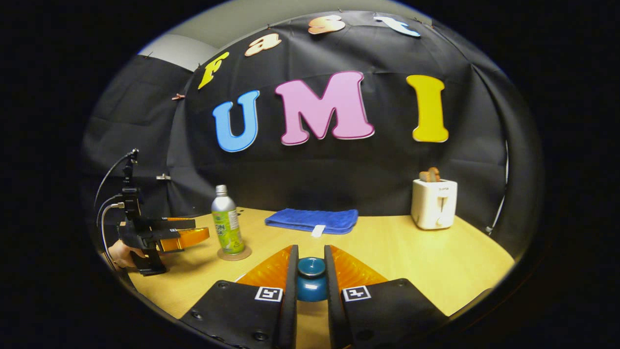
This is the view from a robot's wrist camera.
Prompt: Give me the depth of the bottle @ (226, 228).
Response: around 345 millimetres

Prompt: Give me the depth of point (353, 210).
Response: around 687 millimetres

Prompt: Give me the depth of the teacup lid @ (311, 280).
Response: around 90 millimetres

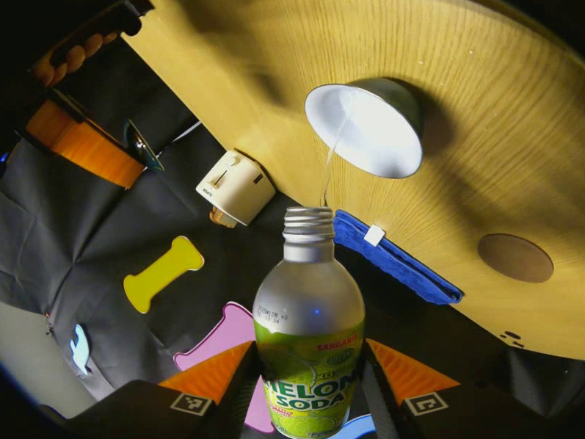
Prompt: Give me the depth of point (348, 316).
Response: around 94 millimetres

Prompt: Give me the depth of point (383, 364).
Response: around 90 millimetres

Prompt: Give me the depth of point (481, 368).
Response: around 330 millimetres

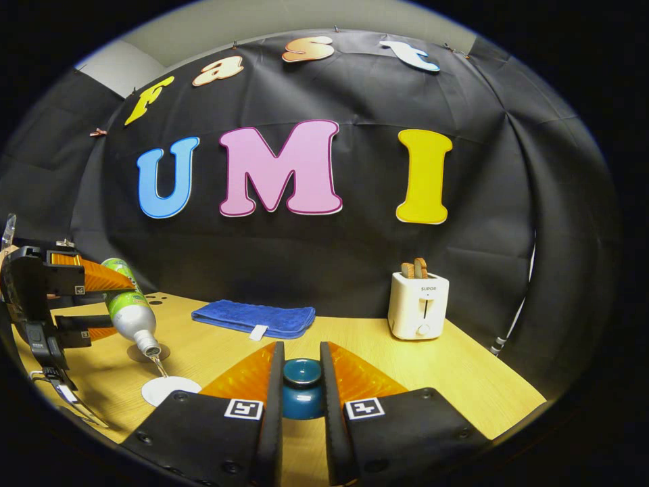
Prompt: Give me the depth of point (403, 311).
Response: around 478 millimetres

Prompt: Give me the depth of the teacup lid @ (301, 381).
Response: around 91 millimetres

Prompt: Give me the depth of the desk @ (441, 379).
Response: around 284 millimetres

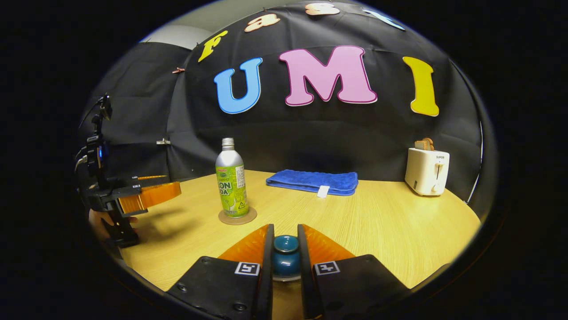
Prompt: Give me the depth of the teacup lid @ (285, 253).
Response: around 88 millimetres

Prompt: Give me the depth of point (329, 225).
Response: around 296 millimetres

Prompt: Give me the depth of point (341, 103).
Response: around 529 millimetres

